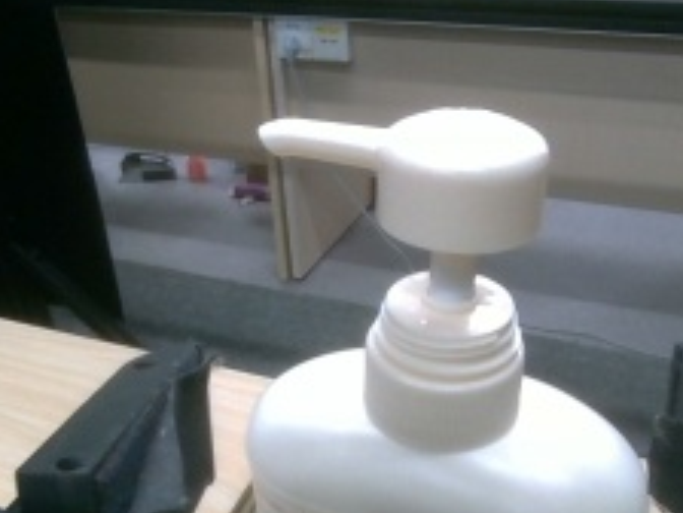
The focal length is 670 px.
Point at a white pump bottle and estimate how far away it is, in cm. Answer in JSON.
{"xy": [446, 508], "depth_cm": 14.1}
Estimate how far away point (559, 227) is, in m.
2.070
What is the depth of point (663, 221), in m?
2.096
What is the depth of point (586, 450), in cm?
15.0
